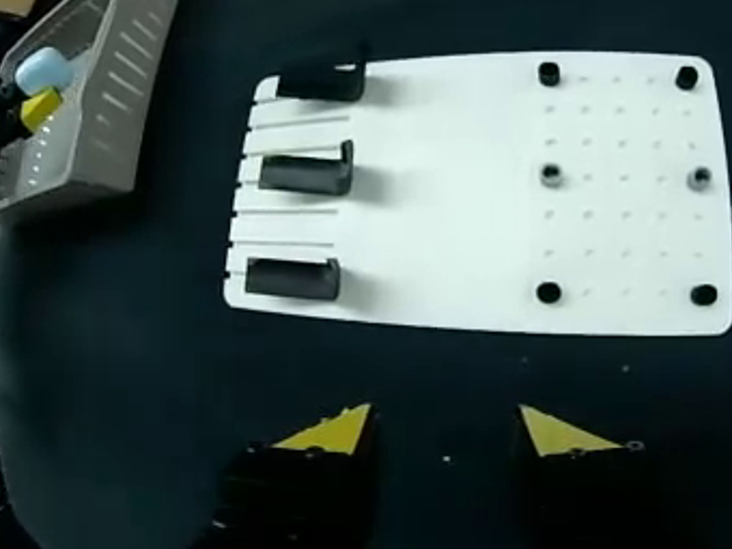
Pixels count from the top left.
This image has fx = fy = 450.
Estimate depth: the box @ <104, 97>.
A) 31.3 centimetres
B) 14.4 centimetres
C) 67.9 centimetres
A) 31.3 centimetres
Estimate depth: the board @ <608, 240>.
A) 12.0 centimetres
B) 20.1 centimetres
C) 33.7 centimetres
B) 20.1 centimetres
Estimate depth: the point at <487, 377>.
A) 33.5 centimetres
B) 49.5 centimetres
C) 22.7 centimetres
C) 22.7 centimetres
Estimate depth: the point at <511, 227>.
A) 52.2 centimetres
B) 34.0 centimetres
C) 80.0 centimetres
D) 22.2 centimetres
D) 22.2 centimetres
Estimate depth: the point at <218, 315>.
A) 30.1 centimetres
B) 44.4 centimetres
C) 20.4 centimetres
A) 30.1 centimetres
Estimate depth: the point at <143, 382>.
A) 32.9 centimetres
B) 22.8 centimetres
A) 32.9 centimetres
